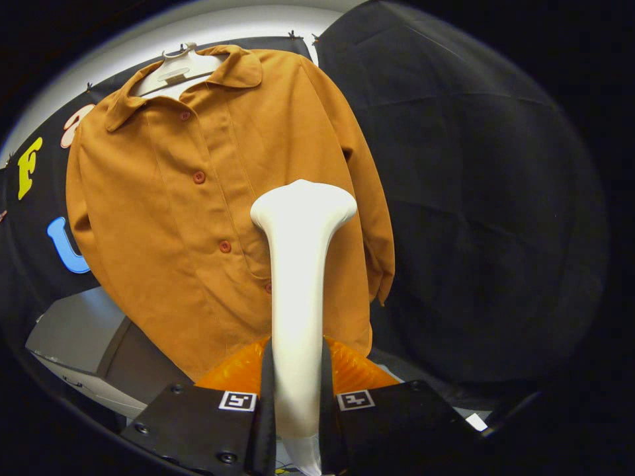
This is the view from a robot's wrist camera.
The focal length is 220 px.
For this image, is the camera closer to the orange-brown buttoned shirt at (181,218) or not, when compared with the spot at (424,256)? yes
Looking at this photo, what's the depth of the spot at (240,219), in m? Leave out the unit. 0.254
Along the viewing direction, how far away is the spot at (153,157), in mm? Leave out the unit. 196
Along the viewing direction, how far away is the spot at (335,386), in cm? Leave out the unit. 7.7
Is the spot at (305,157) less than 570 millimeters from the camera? yes
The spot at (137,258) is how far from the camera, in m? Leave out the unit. 0.209
